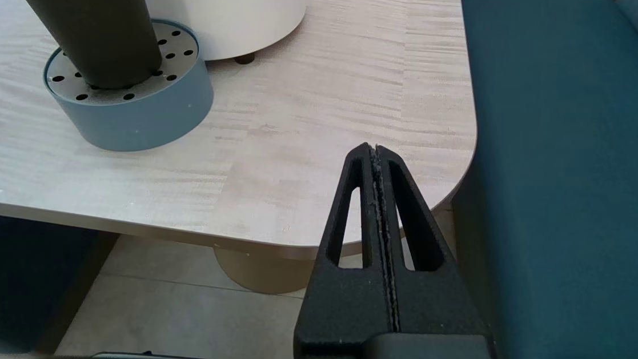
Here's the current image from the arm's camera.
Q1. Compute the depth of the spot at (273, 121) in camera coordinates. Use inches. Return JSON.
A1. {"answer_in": 13.1}

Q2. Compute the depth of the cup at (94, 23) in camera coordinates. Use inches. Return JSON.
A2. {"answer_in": 9.7}

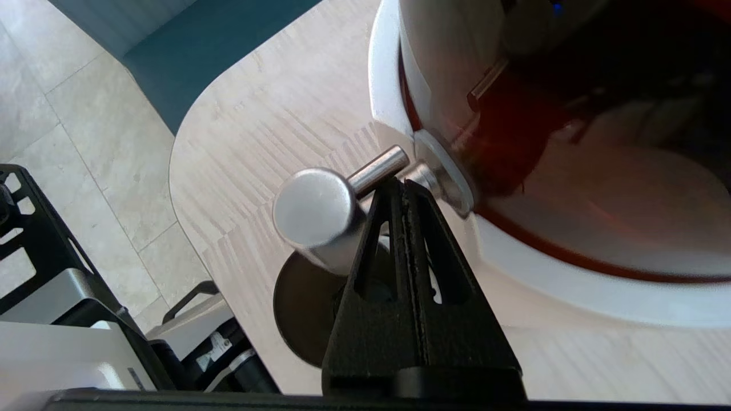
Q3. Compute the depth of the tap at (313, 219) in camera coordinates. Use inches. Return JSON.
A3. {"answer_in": 4.0}

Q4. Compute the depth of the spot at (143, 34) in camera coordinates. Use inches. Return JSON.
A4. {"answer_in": 38.8}

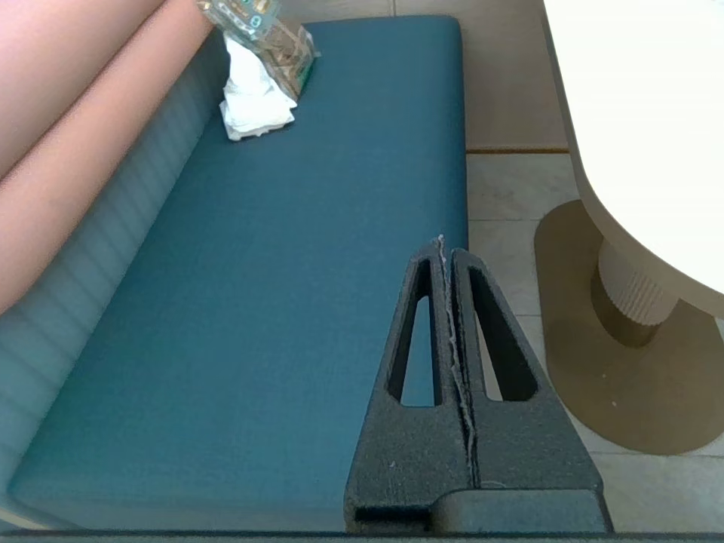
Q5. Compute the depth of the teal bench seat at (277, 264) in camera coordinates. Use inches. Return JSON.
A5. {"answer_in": 30.3}

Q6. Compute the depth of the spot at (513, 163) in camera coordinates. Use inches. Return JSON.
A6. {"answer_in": 63.6}

